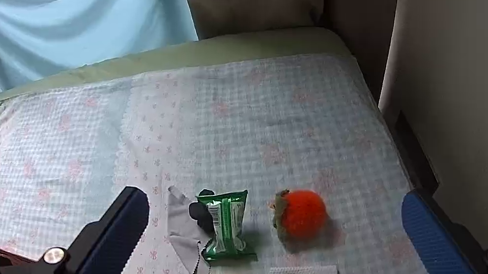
How wide must the gripper open to fit around the orange plush at (301, 211)? Tell me briefly. 74 mm or so.
How far does the grey cloth at (186, 236) lie from the point of view of this shot? Tell me briefly. 443 mm from the camera.
Give me the range from the camera to the orange plush at (301, 211). Tell me briefly. Approximately 402 mm.
